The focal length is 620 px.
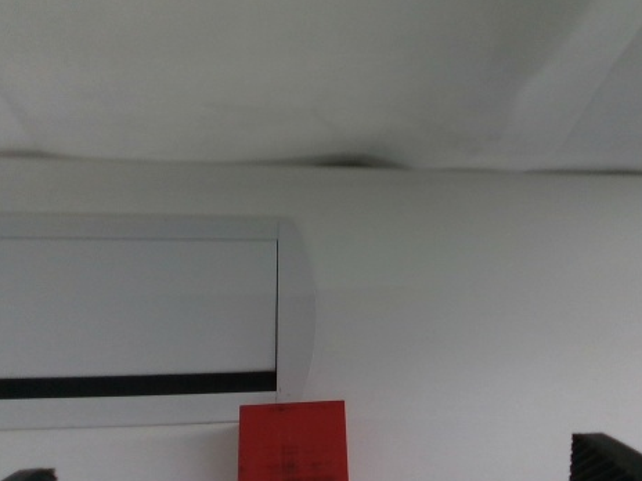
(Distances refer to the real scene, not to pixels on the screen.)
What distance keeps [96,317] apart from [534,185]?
0.270 metres

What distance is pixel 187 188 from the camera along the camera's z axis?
389mm

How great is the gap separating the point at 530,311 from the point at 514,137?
0.107 metres

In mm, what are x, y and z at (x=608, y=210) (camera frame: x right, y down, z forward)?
(177, -18, 375)

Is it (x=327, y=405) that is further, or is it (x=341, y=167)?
(x=341, y=167)

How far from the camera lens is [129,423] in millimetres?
342

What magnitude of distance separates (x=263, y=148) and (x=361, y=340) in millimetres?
127

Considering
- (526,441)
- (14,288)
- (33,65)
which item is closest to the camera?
(33,65)

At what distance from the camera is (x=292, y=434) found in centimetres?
29.3

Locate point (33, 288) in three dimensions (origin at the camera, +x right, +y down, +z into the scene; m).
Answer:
(-0.160, 0.027, 0.369)

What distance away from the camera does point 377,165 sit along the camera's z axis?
1.310 ft

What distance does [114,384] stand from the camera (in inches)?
13.59

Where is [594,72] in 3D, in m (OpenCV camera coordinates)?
(0.138, -0.085, 0.309)

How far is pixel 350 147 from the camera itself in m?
0.378

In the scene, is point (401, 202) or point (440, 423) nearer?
point (440, 423)

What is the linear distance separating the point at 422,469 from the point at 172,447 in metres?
0.133

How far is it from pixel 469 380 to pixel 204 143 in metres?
0.202

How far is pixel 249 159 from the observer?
0.389 meters

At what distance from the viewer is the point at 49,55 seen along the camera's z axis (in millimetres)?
286

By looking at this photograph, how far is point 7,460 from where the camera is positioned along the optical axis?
0.337m

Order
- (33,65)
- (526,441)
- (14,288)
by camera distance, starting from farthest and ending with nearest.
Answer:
(14,288) → (526,441) → (33,65)

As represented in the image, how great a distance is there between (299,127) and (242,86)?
5.0 centimetres

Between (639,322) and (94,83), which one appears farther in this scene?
(639,322)
